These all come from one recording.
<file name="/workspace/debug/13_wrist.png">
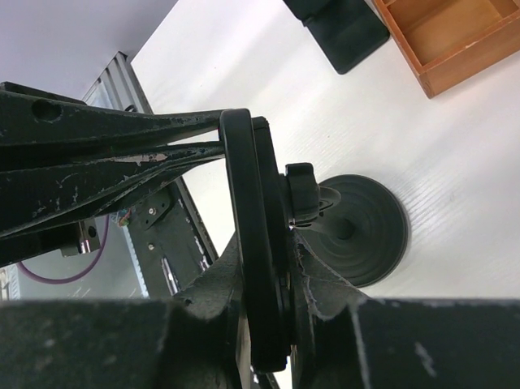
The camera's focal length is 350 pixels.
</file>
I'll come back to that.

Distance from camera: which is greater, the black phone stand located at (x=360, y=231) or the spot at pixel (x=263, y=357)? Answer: the black phone stand located at (x=360, y=231)
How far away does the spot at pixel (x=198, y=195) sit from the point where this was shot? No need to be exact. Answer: 0.50 metres
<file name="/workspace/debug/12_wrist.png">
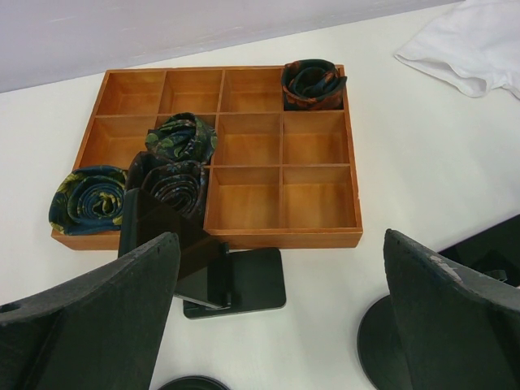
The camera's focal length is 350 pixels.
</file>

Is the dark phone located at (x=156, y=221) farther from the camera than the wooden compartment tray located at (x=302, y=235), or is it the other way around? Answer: the wooden compartment tray
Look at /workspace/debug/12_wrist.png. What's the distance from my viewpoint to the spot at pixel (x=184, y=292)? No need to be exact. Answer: 0.29 metres
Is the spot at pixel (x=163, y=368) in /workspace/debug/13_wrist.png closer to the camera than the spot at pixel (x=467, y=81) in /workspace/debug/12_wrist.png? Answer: yes
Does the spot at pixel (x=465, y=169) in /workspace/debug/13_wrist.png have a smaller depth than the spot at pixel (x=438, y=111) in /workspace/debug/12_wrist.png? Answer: yes
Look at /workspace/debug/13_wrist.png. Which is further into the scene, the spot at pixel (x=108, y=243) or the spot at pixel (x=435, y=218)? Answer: the spot at pixel (x=108, y=243)
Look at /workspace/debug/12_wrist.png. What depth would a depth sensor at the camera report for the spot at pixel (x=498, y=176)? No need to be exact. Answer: 0.44 metres
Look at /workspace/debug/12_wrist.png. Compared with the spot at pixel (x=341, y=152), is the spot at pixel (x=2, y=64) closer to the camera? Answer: no
